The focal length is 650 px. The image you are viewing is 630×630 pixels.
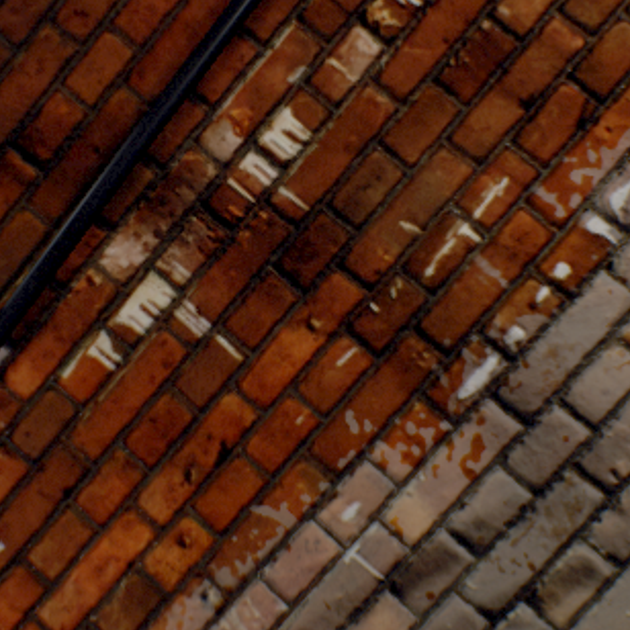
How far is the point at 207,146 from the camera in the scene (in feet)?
4.08

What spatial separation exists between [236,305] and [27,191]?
480 mm

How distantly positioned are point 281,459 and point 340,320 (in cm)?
29

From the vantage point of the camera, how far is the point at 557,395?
4.24 feet

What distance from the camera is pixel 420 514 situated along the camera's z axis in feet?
4.36

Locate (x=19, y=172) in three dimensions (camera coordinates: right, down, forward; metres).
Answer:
(-0.59, -0.29, 1.23)

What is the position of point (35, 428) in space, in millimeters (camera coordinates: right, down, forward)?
(-572, 226, 1329)

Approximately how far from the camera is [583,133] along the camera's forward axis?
4.06 ft

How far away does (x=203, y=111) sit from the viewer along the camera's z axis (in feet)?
4.04

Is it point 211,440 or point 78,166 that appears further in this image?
point 211,440

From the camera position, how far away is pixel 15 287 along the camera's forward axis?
1.28m

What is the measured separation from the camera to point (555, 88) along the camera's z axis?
48.3 inches

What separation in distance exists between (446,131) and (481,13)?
23 cm

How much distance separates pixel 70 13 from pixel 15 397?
0.78 meters

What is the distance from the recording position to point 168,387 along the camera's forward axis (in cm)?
132

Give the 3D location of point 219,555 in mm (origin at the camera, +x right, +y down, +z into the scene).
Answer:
(-194, 460, 1354)

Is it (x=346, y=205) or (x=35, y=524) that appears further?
(x=35, y=524)

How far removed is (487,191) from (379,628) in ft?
2.78

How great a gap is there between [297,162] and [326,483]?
0.62 meters

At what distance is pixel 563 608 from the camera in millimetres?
1332

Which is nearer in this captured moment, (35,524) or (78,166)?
(78,166)
